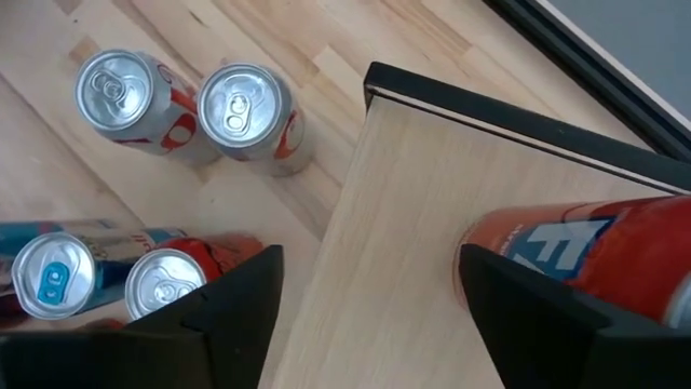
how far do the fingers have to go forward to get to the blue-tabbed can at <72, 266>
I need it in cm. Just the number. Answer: 8.5
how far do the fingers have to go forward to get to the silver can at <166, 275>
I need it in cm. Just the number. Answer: 8.9
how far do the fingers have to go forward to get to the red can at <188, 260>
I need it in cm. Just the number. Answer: 9.2
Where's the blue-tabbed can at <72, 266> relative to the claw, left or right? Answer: left
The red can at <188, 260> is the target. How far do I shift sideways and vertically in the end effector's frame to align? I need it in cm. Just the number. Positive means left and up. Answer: (10.6, -5.7)
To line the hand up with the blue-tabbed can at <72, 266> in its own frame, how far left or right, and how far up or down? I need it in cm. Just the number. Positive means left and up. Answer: (17.3, -5.7)
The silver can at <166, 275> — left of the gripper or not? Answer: yes
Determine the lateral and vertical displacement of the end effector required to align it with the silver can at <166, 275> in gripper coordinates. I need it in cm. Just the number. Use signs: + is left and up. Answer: (11.9, -6.6)
